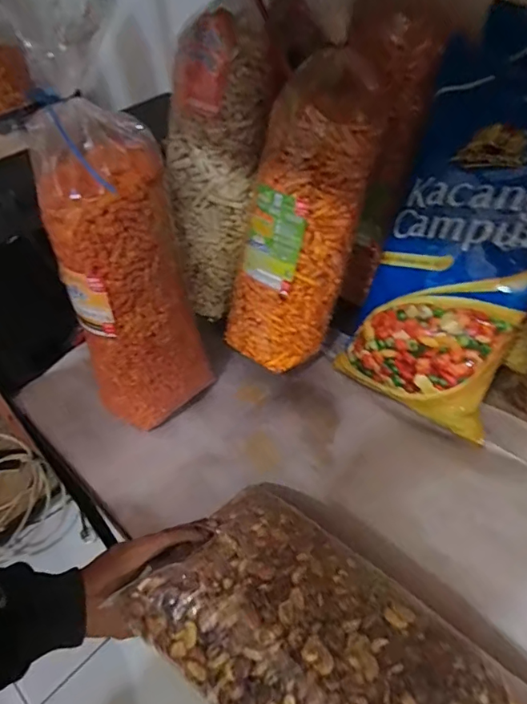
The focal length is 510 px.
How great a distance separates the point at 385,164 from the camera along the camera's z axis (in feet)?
2.280

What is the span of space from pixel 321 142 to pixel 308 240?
0.118m

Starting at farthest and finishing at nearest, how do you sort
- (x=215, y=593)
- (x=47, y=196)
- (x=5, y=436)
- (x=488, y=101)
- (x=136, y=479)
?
1. (x=5, y=436)
2. (x=136, y=479)
3. (x=488, y=101)
4. (x=47, y=196)
5. (x=215, y=593)

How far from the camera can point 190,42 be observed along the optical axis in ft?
2.170

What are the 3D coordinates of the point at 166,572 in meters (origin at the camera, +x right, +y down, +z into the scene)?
(-0.087, 0.198, 0.464)

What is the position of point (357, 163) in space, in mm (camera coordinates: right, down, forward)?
(113, -225, 617)

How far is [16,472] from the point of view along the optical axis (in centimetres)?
153.9

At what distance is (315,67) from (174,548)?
53.1cm

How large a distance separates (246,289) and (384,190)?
0.789 feet

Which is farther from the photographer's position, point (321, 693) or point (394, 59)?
point (394, 59)

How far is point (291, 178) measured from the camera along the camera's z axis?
61.5 centimetres

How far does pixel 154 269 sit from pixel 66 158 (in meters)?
0.145

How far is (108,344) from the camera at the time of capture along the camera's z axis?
623 millimetres

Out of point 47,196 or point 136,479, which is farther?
point 136,479

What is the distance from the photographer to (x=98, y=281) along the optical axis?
22.57 inches

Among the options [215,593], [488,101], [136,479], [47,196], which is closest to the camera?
[215,593]

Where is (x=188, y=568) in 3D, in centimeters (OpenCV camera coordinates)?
(-6.7, 19.5, 46.3)

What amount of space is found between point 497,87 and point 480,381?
34.4 cm

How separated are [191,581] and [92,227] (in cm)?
35.7

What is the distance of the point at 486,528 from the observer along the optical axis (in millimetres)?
587

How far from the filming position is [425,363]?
639mm

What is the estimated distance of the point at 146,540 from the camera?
1.655ft

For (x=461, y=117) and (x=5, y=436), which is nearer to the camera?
(x=461, y=117)
